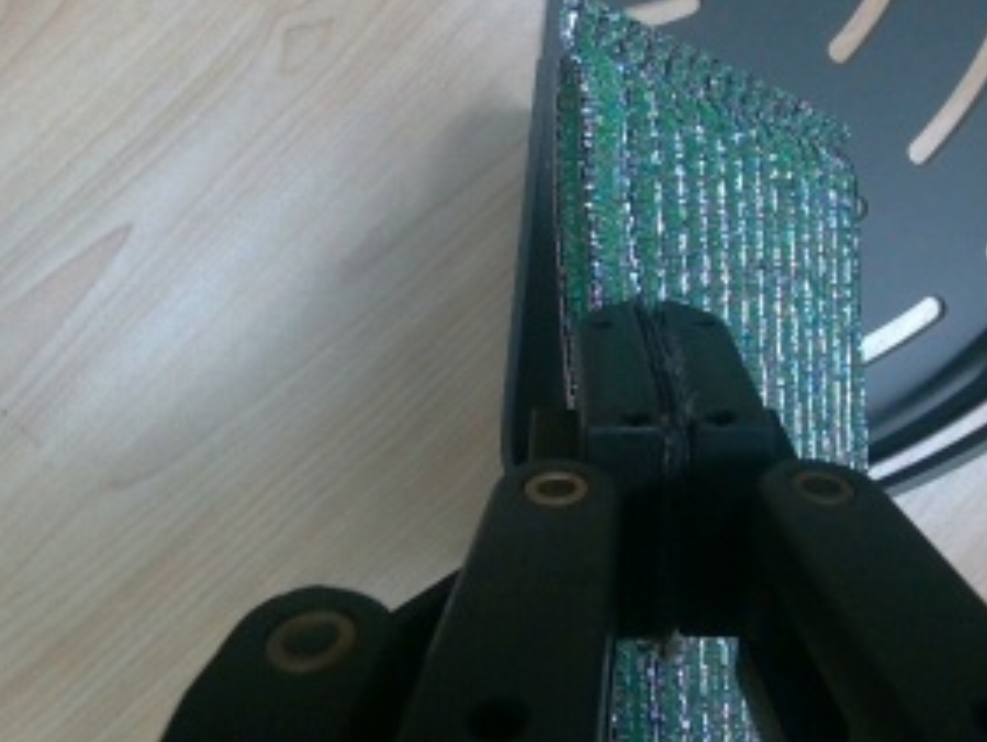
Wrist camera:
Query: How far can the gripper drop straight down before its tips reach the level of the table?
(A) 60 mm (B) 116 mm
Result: (B)
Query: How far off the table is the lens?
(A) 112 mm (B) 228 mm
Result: (B)
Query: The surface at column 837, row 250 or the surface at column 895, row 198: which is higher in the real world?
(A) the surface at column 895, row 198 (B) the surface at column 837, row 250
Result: (B)
